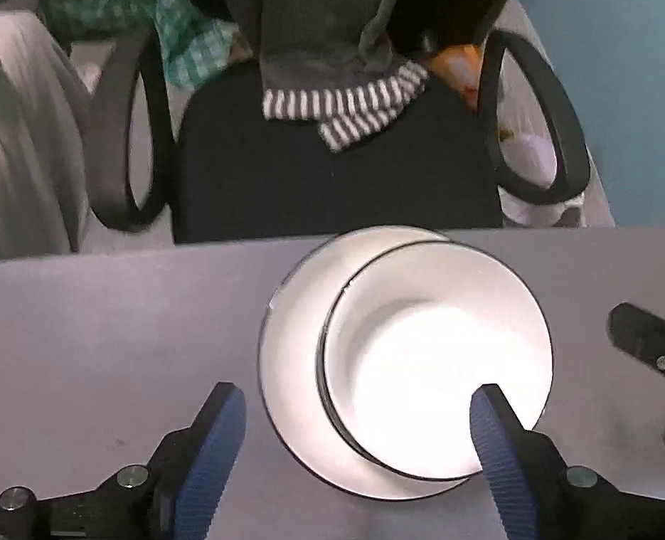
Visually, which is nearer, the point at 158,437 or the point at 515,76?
the point at 158,437

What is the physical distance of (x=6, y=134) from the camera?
589 millimetres

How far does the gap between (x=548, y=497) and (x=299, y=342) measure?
0.176m

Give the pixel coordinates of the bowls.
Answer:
(435, 366)

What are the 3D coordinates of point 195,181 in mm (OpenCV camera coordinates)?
(-173, -110, 526)

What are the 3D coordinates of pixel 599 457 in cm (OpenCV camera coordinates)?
(20.9, 14.9, 27.7)

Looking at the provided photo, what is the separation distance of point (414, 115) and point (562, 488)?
23.31 inches

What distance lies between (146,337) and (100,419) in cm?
6.4

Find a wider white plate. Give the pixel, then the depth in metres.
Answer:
[287,366], 0.231 metres

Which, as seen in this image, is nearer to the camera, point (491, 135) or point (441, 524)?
point (441, 524)

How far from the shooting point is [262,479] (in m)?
0.251

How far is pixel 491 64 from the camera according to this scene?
554 millimetres

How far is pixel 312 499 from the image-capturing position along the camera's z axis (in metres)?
0.251

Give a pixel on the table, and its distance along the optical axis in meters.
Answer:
[87, 366], 0.254 meters

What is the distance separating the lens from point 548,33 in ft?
2.464

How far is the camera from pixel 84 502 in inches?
2.85

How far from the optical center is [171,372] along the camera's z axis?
26.2cm

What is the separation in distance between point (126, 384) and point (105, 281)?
71mm

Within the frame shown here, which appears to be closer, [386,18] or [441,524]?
[441,524]

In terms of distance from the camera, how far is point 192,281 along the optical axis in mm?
280

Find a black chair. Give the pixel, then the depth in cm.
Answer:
(336, 166), 56.1 cm
